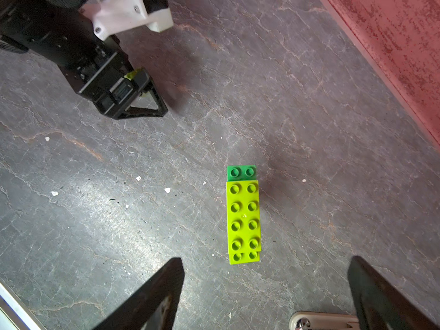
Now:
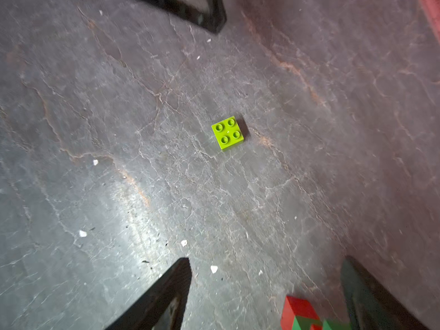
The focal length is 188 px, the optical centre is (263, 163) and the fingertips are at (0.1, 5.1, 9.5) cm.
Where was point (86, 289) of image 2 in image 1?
[70, 230]
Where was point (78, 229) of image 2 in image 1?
[49, 191]
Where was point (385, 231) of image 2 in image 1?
[292, 129]
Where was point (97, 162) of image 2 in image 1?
[49, 138]
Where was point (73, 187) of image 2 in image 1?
[35, 161]
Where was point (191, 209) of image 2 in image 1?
[137, 152]
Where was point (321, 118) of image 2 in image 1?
[223, 60]
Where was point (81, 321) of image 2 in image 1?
[75, 253]
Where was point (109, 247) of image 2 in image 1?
[79, 197]
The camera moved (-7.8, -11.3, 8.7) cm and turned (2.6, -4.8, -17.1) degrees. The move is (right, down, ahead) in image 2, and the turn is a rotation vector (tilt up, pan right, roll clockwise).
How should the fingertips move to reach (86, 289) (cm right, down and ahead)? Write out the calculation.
In image 1: (70, 230)
Lens distortion: small
Corrected for the turn = (70, 230) rotated by (-2.6, 4.8, 17.1) degrees = (87, 180)
Disparity in y = 180 - 289 = -109 px
Pixels from centre = 180 - 163 = 17 px
Depth = (focal length * move down - pixels from centre * move ahead) / disparity = (188 * (-11.3) - 17 * 8.7) / (-109) = (-2124.4 - 147.9) / (-109) = -2272.3 / (-109) = 20.8 cm
Right of the camera ≈ -19.6 cm
Down from the camera ≈ 13.0 cm
Offset = (right, down, depth) - fingertips = (-19.6, 13.0, 20.8) - (0.1, 5.1, 9.5) = (-19.7, 7.9, 11.3) cm
Between the fingers? no
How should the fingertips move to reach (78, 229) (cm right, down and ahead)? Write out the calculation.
In image 1: (49, 191)
Lens distortion: small
Corrected for the turn = (49, 191) rotated by (-2.6, 4.8, 17.1) degrees = (82, 140)
Disparity in y = 140 - 229 = -89 px
Pixels from centre = 140 - 163 = -23 px
Depth = (focal length * move down - pixels from centre * move ahead) / disparity = (188 * (-11.3) - (-23) * 8.7) / (-89) = (-2124.4 - (-200.1)) / (-89) = -1924.3 / (-89) = 21.6 cm
Right of the camera ≈ -21.3 cm
Down from the camera ≈ 7.1 cm
Offset = (right, down, depth) - fingertips = (-21.3, 7.1, 21.6) - (0.1, 5.1, 9.5) = (-21.4, 2.0, 12.1) cm
Between the fingers? no
